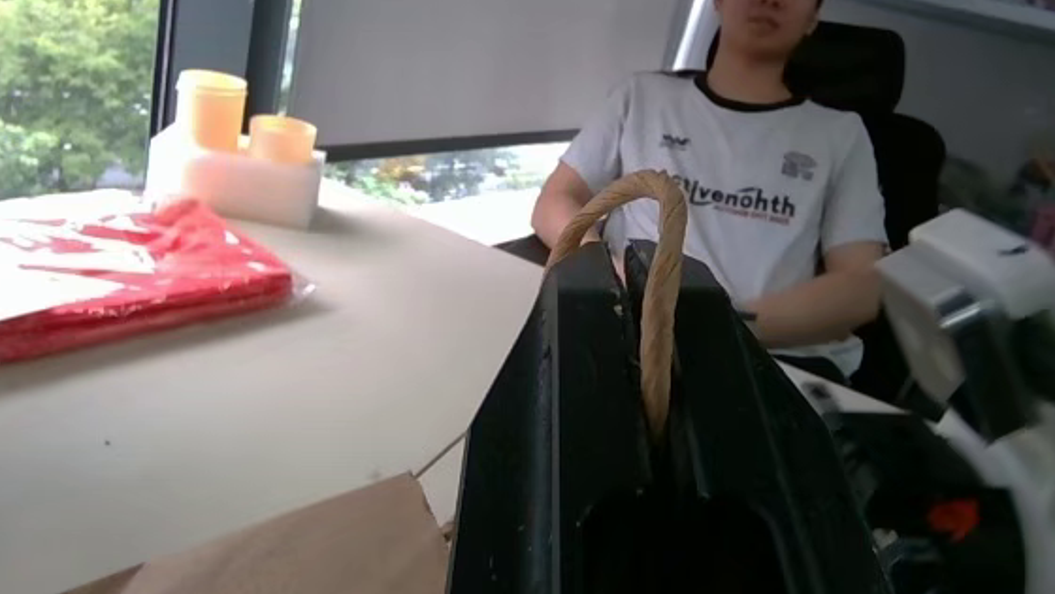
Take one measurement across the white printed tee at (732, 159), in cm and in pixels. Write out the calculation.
Real size: about 40.5 cm
Endpoints: (631, 79), (839, 244)
Size in the image = sqrt((839 - 631)^2 + (244 - 79)^2) = 265 px
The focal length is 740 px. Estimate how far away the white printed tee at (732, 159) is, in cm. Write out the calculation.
Depth = focal length * real size / size in the image = 740 * 40.5 / 265 = 113.1 cm
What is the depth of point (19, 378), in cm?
39.9
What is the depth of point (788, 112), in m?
1.09
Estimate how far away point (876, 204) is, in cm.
105.1
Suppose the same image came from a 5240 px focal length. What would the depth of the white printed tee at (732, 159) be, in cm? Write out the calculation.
Depth = focal length * real size / size in the image = 5240 * 40.5 / 265 = 800.8 cm
